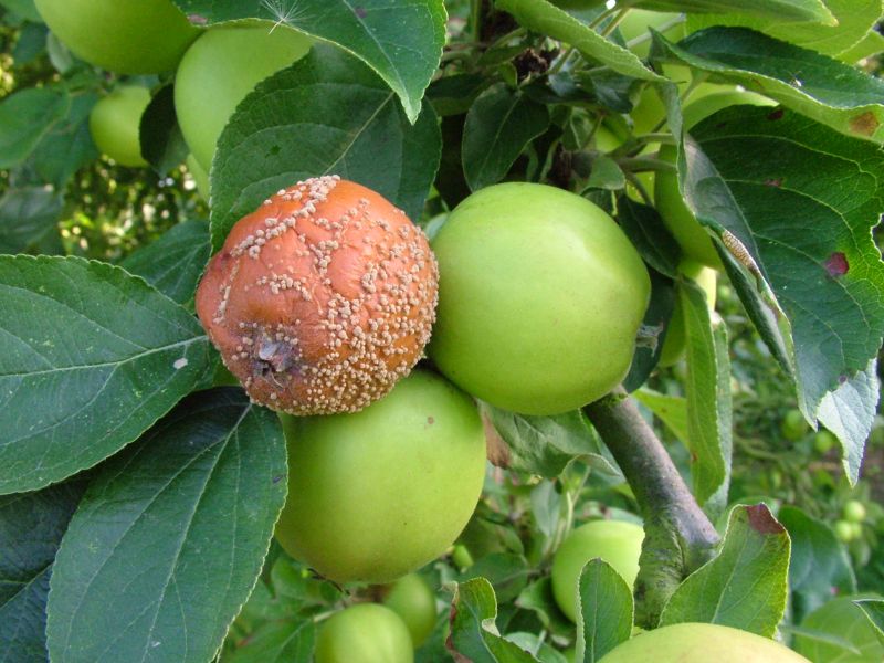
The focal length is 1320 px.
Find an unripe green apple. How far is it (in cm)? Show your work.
Location: (535, 300)
Edge pixels: (511, 182), (559, 412)
Size in the image = sqrt((559 - 511)**2 + (412 - 182)**2) = 235 px
Actual size ~ 6.7 cm
Depth = focal length * actual size / size in the image = 1320 * 6.7 / 235 = 37.6 cm
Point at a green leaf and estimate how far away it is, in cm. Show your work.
Location: (322, 139)
Edge pixels: (216, 155), (437, 122)
Size in the image = sqrt((437 - 216)**2 + (155 - 122)**2) = 223 px
Actual size ~ 6.7 cm
Depth = focal length * actual size / size in the image = 1320 * 6.7 / 223 = 39.7 cm
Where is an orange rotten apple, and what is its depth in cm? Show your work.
Location: (321, 297)
Edge pixels: (239, 379), (402, 213)
Size in the image = sqrt((402 - 239)**2 + (379 - 213)**2) = 233 px
Actual size ~ 6.2 cm
Depth = focal length * actual size / size in the image = 1320 * 6.2 / 233 = 35.1 cm
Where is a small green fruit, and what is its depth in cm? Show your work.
Location: (592, 547)
Edge pixels: (553, 589), (638, 525)
Size in the image = sqrt((638 - 553)**2 + (589 - 525)**2) = 106 px
Actual size ~ 4.4 cm
Depth = focal length * actual size / size in the image = 1320 * 4.4 / 106 = 54.8 cm
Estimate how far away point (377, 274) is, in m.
0.36
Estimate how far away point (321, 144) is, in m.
0.40
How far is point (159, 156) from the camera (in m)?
0.53
